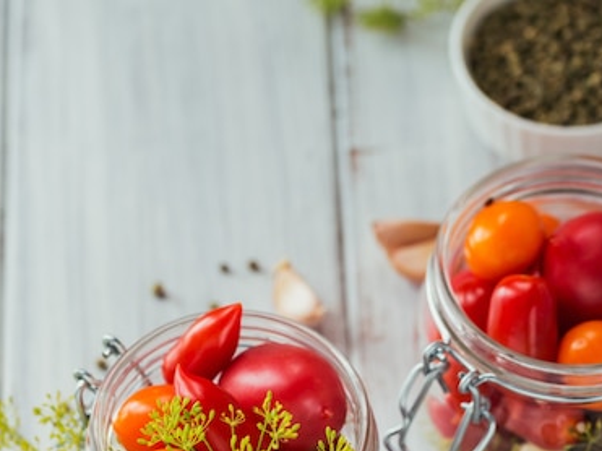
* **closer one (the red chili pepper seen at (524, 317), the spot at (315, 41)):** red chili pepper seen at (524, 317)
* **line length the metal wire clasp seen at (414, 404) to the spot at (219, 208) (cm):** 14.2
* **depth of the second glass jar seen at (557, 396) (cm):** 73.3
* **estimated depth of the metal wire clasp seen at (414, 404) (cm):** 76.7
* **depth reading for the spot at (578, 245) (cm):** 74.2
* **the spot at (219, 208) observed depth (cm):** 86.4
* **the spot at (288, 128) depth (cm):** 87.9
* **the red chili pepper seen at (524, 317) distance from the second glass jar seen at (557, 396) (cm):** 3.1
